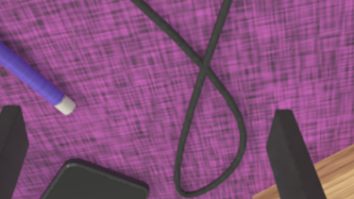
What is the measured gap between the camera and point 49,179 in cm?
33.3

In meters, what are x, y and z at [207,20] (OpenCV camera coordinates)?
(0.017, -0.046, 0.238)

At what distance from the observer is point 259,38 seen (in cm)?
24.8

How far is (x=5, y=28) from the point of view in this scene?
0.239m

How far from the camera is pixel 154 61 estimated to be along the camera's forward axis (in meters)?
0.257

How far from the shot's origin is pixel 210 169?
0.328m

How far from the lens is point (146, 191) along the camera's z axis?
33.3 cm

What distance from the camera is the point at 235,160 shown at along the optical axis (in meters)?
0.315

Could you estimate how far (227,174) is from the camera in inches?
12.79

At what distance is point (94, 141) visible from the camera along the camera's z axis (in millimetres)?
304

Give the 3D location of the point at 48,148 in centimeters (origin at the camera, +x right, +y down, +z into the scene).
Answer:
(-9.5, 3.6, 30.9)
